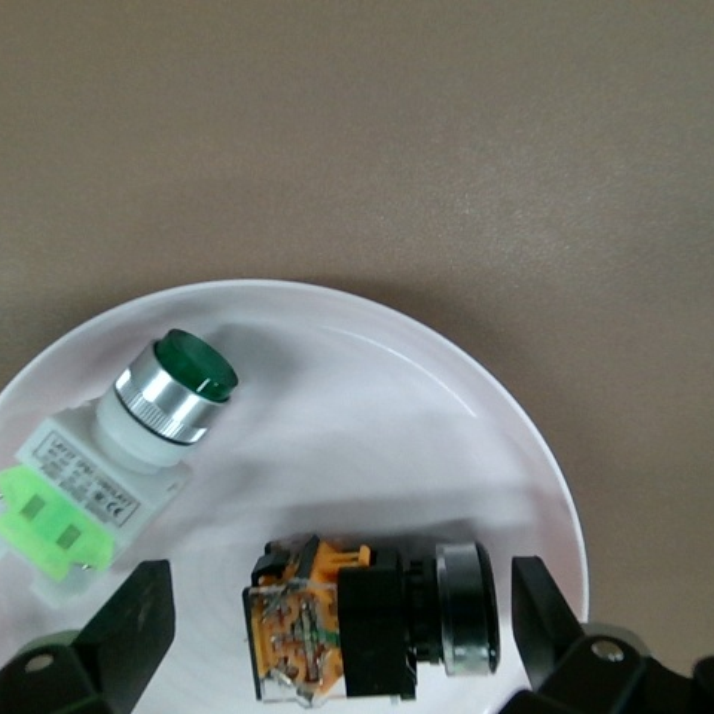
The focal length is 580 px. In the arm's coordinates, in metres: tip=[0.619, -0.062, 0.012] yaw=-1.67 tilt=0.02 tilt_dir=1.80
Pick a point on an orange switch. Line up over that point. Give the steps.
Orange switch: pixel (360, 619)
Spot straight below the gripper: (341, 568)
Offset right in the picture ~ 0.006 m
Offset up in the picture ~ -0.007 m
Picture right, in the arm's axes = (cos(yaw), sin(yaw)) = (cos(-1.67), sin(-1.67)) = (-0.099, -0.995)
Picture up, in the arm's axes = (-sin(yaw), cos(yaw)) = (0.995, -0.099)
Move = offset right * picture right + offset up * picture up = 0.006 * (-0.099, -0.995) + (-0.007) * (0.995, -0.099) = (-0.008, -0.005) m
Goal = tip + move = (0.619, -0.062) + (-0.008, -0.005) = (0.611, -0.067) m
Length of the move = sqrt((-0.008)**2 + (-0.005)**2) = 0.009 m
Lined up to begin with (within 0.02 m)? 0.009 < 0.02, so yes
